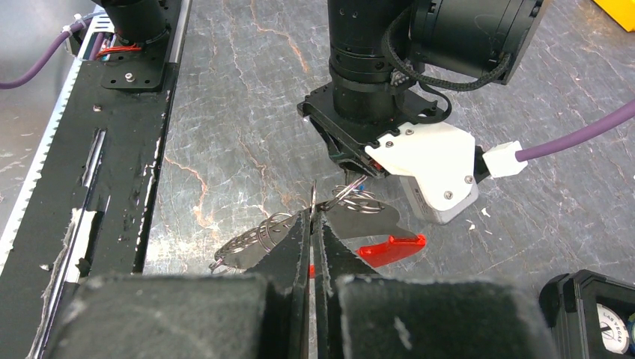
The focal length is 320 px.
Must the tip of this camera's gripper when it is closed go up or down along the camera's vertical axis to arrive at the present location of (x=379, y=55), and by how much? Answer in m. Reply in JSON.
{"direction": "up", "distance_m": 0.095}

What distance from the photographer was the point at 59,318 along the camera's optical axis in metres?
0.276

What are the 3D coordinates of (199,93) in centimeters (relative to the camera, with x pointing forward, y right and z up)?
(40.1, -14.5, 10.9)

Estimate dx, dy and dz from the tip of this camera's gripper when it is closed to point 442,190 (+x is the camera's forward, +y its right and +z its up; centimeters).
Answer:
(5.5, 8.2, 1.1)

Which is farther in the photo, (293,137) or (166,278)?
(293,137)

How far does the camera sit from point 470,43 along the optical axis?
6.39 inches

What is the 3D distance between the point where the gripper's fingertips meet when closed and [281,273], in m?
0.071

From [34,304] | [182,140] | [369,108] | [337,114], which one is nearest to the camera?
[369,108]

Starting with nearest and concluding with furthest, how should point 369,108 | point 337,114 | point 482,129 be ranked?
point 369,108 < point 337,114 < point 482,129

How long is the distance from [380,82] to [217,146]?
221 millimetres

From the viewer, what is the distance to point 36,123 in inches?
14.34

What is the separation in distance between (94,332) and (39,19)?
595 mm

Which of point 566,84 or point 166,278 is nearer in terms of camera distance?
point 166,278

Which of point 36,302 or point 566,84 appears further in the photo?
point 566,84

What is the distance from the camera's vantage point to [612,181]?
37.7 centimetres

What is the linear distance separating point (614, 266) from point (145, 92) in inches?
21.82

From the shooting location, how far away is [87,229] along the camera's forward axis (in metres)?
0.313

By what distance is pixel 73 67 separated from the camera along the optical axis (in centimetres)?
40.5

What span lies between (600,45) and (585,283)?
42.8 cm

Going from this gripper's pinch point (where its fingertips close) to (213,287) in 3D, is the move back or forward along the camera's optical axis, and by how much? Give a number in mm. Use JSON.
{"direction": "back", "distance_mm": 116}

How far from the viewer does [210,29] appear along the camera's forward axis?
0.456 meters

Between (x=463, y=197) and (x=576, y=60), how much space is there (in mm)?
436

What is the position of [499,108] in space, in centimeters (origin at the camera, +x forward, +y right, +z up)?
(41.9, 23.9, 9.5)

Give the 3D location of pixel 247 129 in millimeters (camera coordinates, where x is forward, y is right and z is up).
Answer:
(380, -80, 60)

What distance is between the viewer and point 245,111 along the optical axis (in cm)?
39.2

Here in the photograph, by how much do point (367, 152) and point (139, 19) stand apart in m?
0.342

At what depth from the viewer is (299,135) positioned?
0.381 meters
